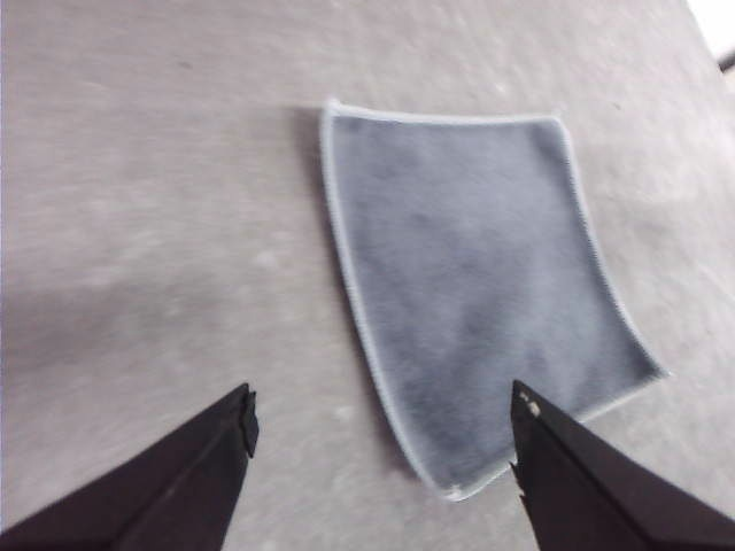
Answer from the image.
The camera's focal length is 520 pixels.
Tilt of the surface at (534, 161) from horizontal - 8 degrees
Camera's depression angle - 52 degrees
